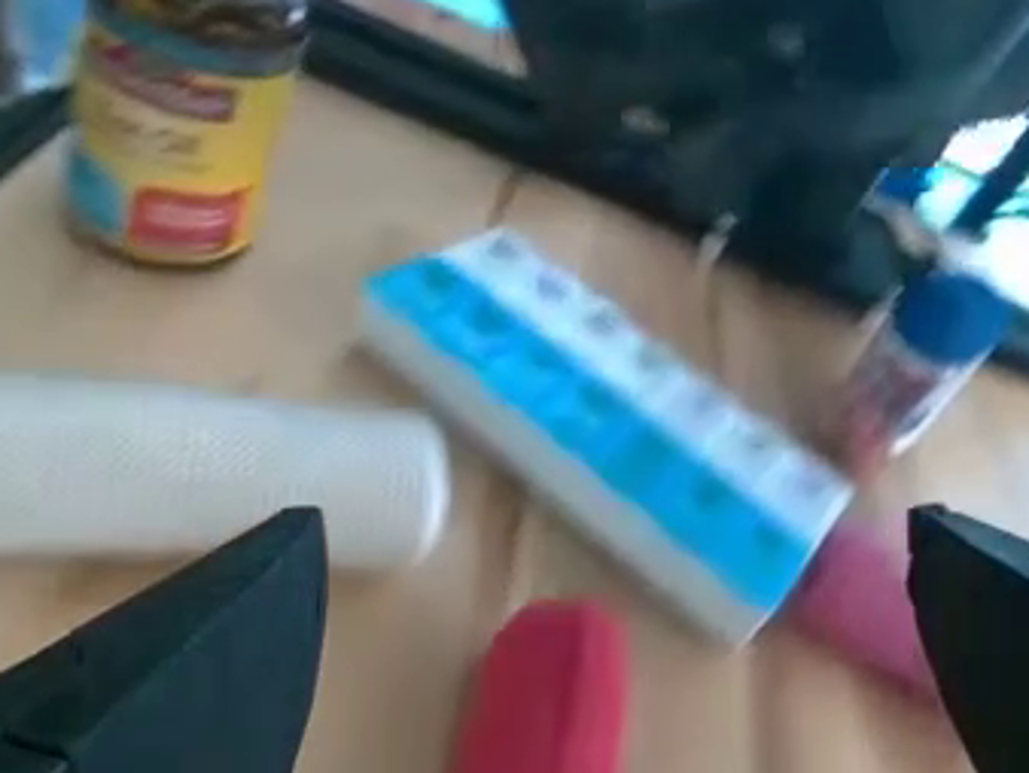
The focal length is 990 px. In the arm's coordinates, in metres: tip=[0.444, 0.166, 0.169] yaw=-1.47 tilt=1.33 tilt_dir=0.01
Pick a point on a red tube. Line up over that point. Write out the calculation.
Red tube: at (522, 759)
Where the gripper would land: below the image
Error right in the image ≈ 0.033 m
Error up in the image ≈ 0.063 m
Image right, in the arm's axes = (cos(yaw), sin(yaw)) = (cos(-1.47), sin(-1.47)) = (0.101, -0.995)
Image up, in the arm's axes = (-sin(yaw), cos(yaw)) = (0.995, 0.101)
Move = error right × image right + error up × image up = 0.033 × (0.101, -0.995) + 0.063 × (0.995, 0.101) = (0.066, -0.026) m
New position = tip + move = (0.444, 0.166) + (0.066, -0.026) = (0.510, 0.140) m
Distance to move = √(0.066² + (-0.026)²) = 0.071 m
Already lined up (within 0.02 m)? 0.071 ≥ 0.02, so no
